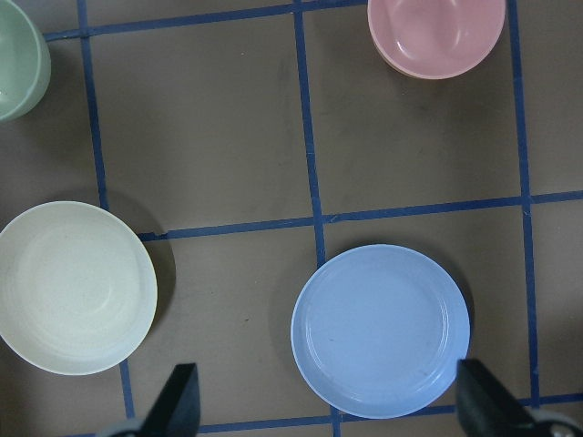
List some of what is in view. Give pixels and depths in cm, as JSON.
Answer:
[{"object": "blue plate", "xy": [379, 330], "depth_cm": 49.2}]

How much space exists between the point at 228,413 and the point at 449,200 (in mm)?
364

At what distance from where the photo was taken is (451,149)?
1.573 ft

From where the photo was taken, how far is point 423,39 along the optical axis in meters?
0.466

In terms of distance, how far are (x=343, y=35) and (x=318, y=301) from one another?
0.305 m

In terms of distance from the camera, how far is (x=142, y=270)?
482mm

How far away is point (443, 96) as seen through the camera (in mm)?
475

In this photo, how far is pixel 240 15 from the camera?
47.4 centimetres

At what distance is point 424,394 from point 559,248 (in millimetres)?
230

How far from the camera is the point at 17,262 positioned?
488 mm

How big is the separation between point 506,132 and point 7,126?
1.886ft

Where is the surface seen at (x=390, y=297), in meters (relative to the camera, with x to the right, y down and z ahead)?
(0.108, 0.095, 0.489)

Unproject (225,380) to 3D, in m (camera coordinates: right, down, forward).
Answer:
(-0.085, 0.197, 0.503)

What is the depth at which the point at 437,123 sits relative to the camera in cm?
47.8

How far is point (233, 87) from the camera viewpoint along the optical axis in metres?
0.479
